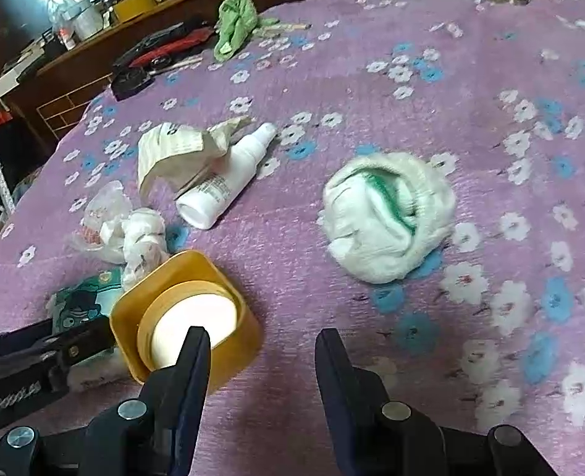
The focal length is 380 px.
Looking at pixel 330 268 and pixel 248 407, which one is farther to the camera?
pixel 330 268

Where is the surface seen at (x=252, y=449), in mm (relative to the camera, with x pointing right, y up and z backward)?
(-16, -94, -149)

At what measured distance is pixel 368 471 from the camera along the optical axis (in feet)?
0.215

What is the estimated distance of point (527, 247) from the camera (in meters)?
0.173

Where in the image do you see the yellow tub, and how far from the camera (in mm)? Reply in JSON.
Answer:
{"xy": [192, 313], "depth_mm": 197}

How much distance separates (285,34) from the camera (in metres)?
0.516

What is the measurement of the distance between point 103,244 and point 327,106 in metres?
0.221

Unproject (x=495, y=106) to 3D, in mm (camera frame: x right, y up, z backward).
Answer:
(164, 103, -258)

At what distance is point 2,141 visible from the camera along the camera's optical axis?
0.953 metres

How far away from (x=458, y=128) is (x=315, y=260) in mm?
151

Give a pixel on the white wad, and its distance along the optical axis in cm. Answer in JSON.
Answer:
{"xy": [391, 213], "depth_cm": 17.2}

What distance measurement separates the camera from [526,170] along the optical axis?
0.207 metres

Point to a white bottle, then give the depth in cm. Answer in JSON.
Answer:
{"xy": [230, 183], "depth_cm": 25.4}

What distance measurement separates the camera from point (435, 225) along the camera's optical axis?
0.165m

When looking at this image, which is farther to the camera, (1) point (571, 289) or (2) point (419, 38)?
(2) point (419, 38)

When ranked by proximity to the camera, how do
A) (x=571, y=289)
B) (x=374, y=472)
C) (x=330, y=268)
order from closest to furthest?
(x=374, y=472) → (x=571, y=289) → (x=330, y=268)

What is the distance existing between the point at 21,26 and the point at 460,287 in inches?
61.62

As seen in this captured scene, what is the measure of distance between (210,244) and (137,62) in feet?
1.579

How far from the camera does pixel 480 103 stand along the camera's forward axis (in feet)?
0.879

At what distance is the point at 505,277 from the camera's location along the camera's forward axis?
168 mm
